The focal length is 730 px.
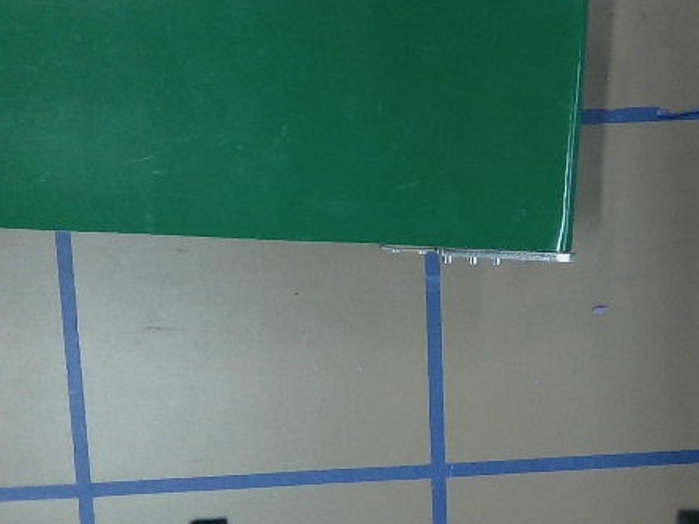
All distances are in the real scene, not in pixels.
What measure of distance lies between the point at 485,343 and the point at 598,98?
18.4 centimetres

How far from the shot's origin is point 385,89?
1.370 ft

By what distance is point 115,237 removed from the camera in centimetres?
50.1

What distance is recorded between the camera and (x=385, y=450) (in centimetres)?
51.5

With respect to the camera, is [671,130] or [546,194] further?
[671,130]

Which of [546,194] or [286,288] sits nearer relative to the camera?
[546,194]

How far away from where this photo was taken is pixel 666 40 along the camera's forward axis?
0.476 metres

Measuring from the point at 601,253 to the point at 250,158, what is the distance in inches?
9.76

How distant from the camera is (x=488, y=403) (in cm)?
50.9

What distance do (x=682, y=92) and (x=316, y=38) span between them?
0.830 ft

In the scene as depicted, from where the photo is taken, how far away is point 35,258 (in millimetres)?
504

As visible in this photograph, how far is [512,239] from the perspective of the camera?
42.4cm

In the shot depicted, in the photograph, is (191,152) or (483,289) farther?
(483,289)

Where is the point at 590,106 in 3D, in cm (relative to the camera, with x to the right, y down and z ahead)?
(16.3, -10.5, 48.3)

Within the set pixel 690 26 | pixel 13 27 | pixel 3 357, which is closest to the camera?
pixel 13 27

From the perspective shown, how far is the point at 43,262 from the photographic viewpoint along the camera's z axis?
1.653 feet

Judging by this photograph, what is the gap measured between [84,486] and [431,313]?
10.67 inches

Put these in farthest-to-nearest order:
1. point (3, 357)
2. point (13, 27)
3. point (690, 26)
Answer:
1. point (3, 357)
2. point (690, 26)
3. point (13, 27)

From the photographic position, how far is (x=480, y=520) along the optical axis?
0.519 meters

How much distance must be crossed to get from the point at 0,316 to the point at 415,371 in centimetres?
28.4

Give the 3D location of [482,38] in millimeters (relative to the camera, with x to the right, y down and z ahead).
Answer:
(76, -128, 412)

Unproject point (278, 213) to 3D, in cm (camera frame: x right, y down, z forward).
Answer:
(-4.1, -2.8, 42.7)

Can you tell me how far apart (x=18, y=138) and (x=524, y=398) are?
0.362 meters
